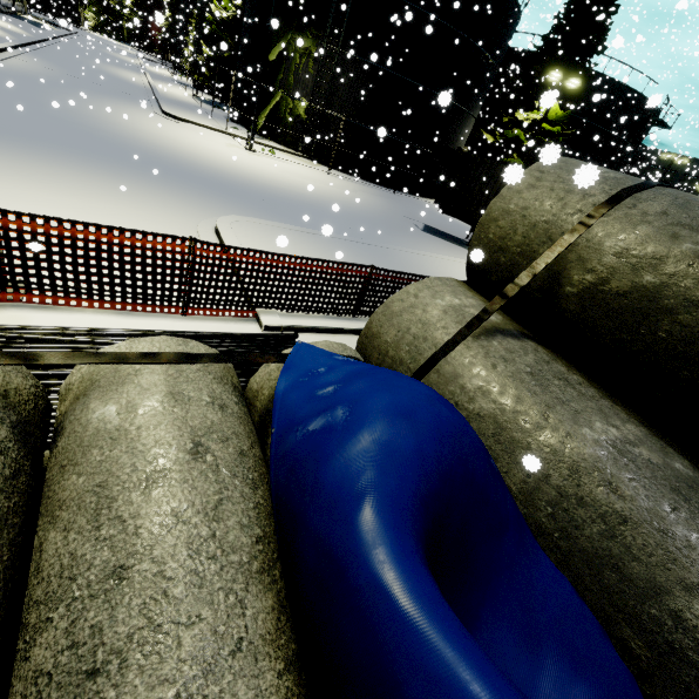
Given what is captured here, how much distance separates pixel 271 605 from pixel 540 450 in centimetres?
254

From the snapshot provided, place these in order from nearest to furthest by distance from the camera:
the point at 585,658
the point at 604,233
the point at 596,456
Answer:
the point at 585,658, the point at 596,456, the point at 604,233

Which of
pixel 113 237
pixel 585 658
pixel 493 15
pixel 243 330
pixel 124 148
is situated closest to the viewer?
pixel 585 658

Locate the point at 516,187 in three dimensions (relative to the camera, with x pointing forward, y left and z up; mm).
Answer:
(4400, -1956, 1903)

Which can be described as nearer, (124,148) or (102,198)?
(102,198)

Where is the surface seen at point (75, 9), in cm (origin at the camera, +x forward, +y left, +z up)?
(6777, 4924, 6100)

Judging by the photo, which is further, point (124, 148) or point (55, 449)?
point (124, 148)

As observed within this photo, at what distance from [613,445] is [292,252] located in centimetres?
767

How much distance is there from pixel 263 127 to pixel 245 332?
24410 millimetres

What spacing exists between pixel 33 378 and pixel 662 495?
13.3ft

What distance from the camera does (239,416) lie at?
2084 millimetres

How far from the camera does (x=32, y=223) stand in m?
4.33

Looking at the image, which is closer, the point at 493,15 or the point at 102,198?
the point at 102,198

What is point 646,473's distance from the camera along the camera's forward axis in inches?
109

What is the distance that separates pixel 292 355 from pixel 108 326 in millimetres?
3768

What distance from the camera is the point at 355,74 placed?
22.1 m

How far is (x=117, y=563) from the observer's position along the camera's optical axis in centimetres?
127

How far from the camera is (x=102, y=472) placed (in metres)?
1.53

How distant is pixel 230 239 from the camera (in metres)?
8.34

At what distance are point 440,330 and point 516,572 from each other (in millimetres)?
2956

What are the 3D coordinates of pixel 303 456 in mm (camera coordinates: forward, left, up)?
(1482, 184, -424)

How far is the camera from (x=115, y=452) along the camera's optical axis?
1.60 meters

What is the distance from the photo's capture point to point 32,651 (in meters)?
1.18
